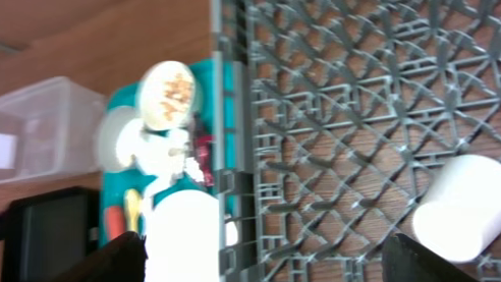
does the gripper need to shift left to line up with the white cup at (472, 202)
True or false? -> False.
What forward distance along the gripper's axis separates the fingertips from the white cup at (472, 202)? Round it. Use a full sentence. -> To be level with the white cup at (472, 202), the gripper must still advance 15 cm.
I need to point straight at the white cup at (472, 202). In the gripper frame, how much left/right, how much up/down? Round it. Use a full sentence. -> To line the gripper up with the white cup at (472, 202) in its own frame, it should move 17 cm to the right and 10 cm down.
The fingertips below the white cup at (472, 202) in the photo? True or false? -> True.
